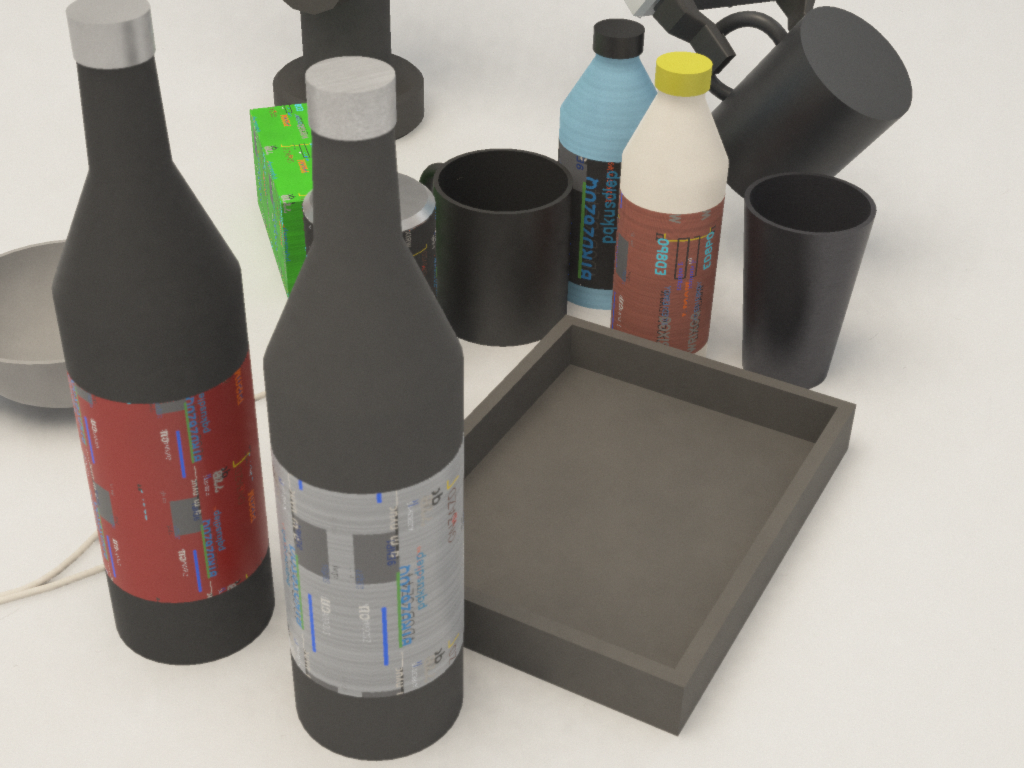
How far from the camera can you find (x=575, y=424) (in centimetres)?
83.0

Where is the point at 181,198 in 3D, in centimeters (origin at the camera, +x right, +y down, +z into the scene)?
(-12.9, -7.2, 57.4)

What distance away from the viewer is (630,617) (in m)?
0.706

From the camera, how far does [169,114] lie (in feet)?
3.782

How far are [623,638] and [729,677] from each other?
0.172ft

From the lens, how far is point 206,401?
60.3 centimetres

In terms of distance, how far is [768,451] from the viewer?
0.814 metres

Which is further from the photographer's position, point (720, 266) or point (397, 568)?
point (720, 266)

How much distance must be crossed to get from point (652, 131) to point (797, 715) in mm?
321

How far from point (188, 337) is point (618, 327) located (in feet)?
1.134

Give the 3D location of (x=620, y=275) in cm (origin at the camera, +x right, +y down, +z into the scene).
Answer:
(6.3, -6.3, 85.1)

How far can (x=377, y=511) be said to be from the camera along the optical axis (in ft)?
1.820

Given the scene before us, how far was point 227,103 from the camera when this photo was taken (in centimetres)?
117.1

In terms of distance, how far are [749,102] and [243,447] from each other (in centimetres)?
42.3

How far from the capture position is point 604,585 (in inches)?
28.51

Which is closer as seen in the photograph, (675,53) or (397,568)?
(397,568)

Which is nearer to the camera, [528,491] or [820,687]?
[820,687]
